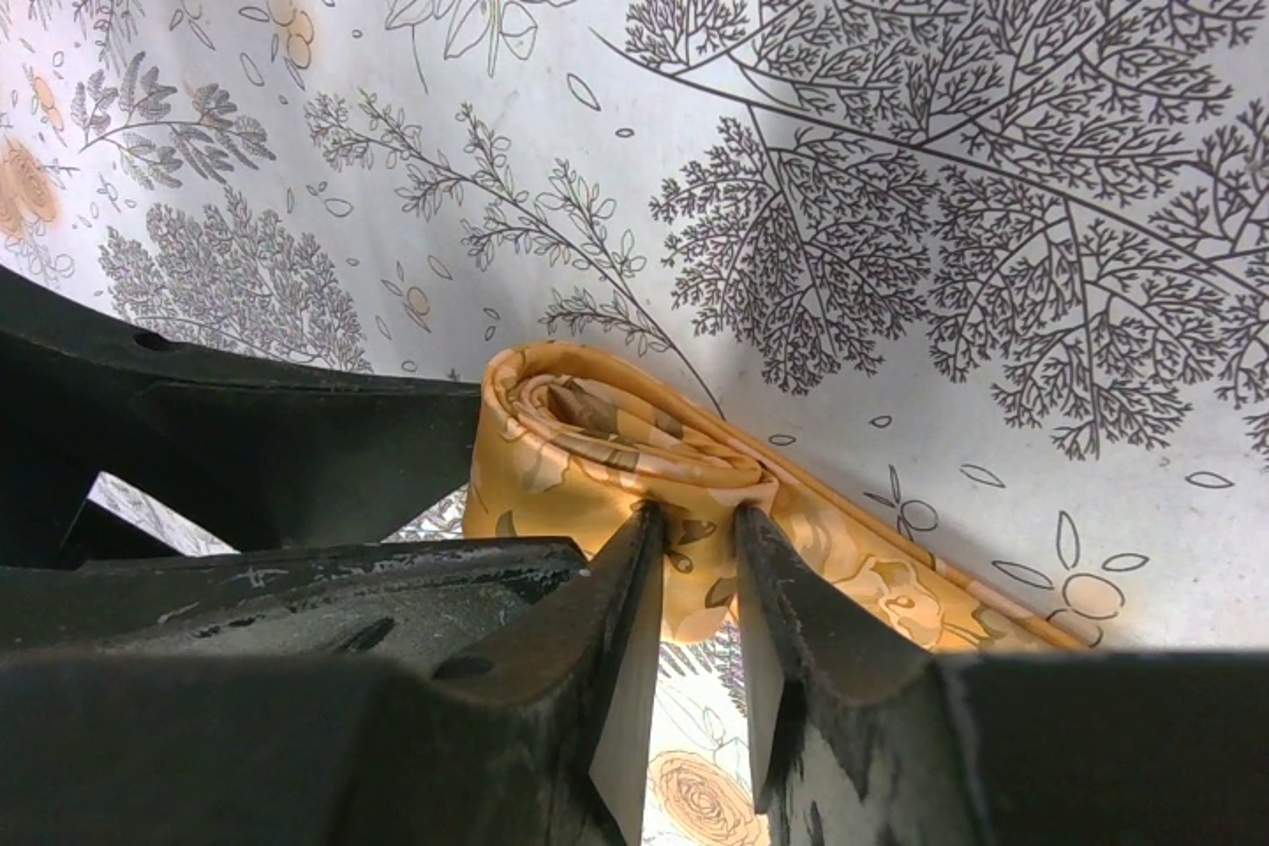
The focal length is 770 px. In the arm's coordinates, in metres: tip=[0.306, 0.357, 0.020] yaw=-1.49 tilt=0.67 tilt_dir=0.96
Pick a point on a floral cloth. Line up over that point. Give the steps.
Floral cloth: pixel (594, 441)
Where the gripper would land: (699, 525)
Offset right in the image ≈ -0.019 m
Offset up in the image ≈ 0.017 m
Image right, in the arm's axes = (cos(yaw), sin(yaw)) = (cos(-1.49), sin(-1.49)) = (0.081, -0.997)
Image up, in the arm's axes = (-sin(yaw), cos(yaw)) = (0.997, 0.081)
Move = offset right * image right + offset up * image up = -0.019 * (0.081, -0.997) + 0.017 * (0.997, 0.081) = (0.015, 0.020) m
Target = tip + move = (0.306, 0.357) + (0.015, 0.020) = (0.321, 0.377) m
Length of the move = sqrt(0.015^2 + 0.020^2) = 0.025 m
Lined up before moving (within 0.02 m)? 0.025 >= 0.02, so no
